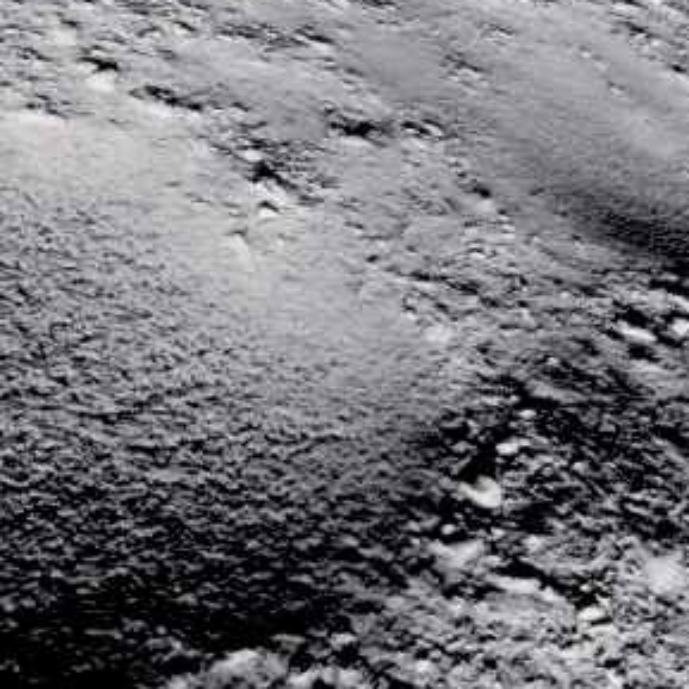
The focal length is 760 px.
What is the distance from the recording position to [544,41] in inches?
90.2

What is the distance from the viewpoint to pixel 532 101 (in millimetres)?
1965

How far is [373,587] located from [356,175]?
80 cm

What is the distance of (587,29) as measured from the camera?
2.50 metres

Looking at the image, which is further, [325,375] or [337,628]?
[325,375]

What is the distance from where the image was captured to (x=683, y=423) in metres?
1.32

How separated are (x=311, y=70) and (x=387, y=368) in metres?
0.82

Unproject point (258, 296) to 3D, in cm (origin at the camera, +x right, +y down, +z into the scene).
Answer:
(-13, -8, 121)

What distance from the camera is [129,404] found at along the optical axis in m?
1.04

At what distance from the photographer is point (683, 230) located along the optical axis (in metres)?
1.77

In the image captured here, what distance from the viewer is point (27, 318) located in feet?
3.51

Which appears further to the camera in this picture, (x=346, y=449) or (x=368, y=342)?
(x=368, y=342)

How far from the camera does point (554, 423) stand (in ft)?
4.04

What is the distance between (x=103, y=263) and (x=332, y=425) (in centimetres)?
42

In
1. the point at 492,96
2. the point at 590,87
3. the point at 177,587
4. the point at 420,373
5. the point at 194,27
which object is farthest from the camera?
the point at 590,87

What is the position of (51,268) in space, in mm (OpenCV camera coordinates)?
(-426, -118, 1131)

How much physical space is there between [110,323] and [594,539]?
0.75 metres

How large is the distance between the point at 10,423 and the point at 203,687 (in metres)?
0.39

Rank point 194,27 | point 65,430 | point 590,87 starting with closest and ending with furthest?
point 65,430 → point 194,27 → point 590,87

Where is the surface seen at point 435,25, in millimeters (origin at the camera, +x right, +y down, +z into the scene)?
(261, -923, 2079)

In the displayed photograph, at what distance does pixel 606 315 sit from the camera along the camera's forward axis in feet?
4.70

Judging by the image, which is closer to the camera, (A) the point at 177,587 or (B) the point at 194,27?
(A) the point at 177,587

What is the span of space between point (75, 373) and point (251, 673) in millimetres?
433
